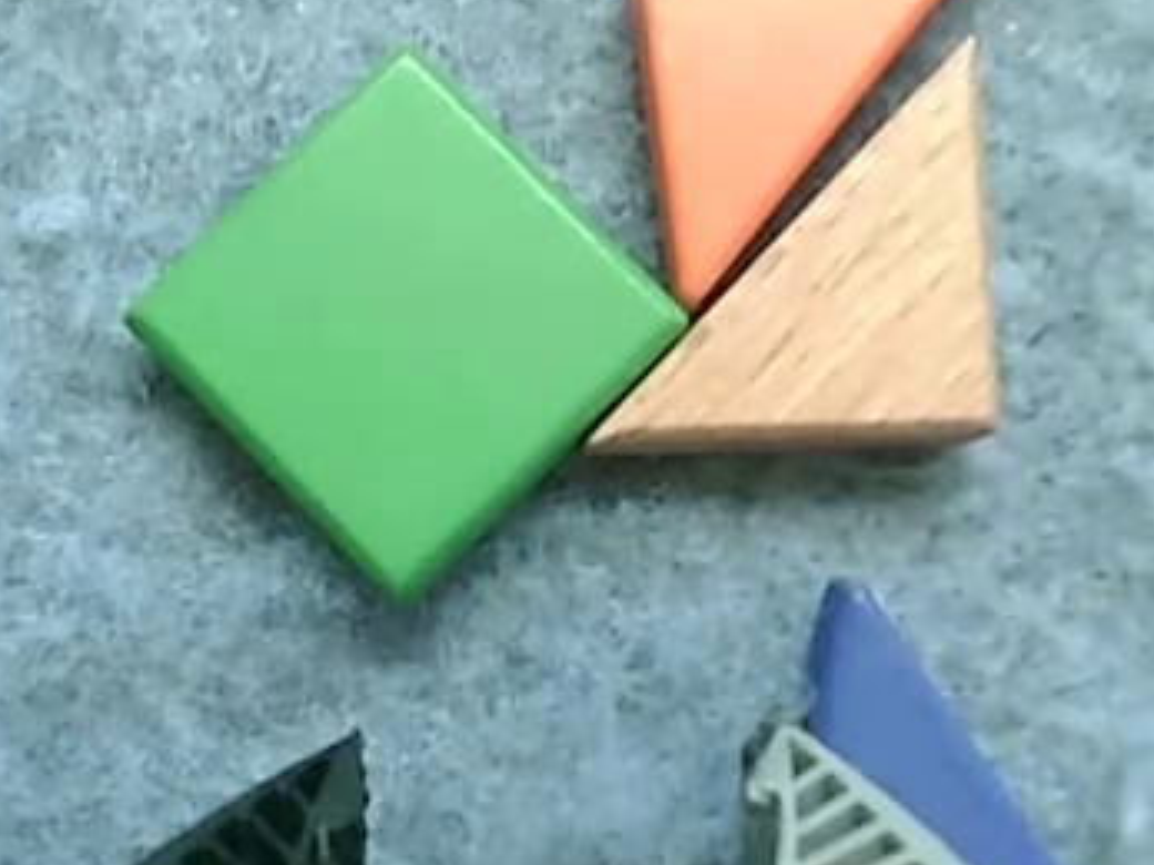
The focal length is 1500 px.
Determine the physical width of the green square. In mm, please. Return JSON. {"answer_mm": 34}
